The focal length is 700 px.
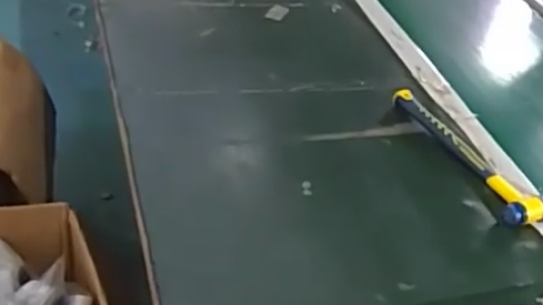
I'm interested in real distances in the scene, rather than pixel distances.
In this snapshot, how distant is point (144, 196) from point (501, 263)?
0.366 m

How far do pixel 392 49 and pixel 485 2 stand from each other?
2.730ft

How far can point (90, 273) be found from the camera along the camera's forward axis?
1074 mm

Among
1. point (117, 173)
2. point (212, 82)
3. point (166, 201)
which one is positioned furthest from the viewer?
point (117, 173)

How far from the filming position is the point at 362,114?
867mm

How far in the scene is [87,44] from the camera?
2.306m

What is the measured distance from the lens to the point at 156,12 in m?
1.018

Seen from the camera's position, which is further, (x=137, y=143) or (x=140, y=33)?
(x=140, y=33)

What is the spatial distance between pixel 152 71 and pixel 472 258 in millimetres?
454

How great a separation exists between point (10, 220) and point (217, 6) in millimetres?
460

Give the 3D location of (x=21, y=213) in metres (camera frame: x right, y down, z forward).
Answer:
(-0.388, 0.095, 1.090)

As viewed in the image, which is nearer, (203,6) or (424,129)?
(424,129)

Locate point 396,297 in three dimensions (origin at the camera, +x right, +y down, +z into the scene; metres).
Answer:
(0.117, 0.135, 0.642)

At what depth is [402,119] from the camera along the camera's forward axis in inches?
33.93

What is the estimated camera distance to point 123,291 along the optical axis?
51.24 inches

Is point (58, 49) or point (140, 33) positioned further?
point (58, 49)

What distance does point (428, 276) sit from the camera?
664 millimetres

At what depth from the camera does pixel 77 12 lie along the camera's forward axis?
246.6cm

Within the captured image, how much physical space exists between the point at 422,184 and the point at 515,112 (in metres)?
1.449

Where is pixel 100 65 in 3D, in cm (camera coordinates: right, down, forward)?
(-51.8, -26.2, 213.0)

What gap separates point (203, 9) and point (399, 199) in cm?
46.2

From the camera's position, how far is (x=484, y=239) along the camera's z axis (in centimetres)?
71.0

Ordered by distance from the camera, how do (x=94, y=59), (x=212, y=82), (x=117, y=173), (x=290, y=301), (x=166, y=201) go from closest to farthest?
(x=290, y=301) → (x=166, y=201) → (x=212, y=82) → (x=117, y=173) → (x=94, y=59)
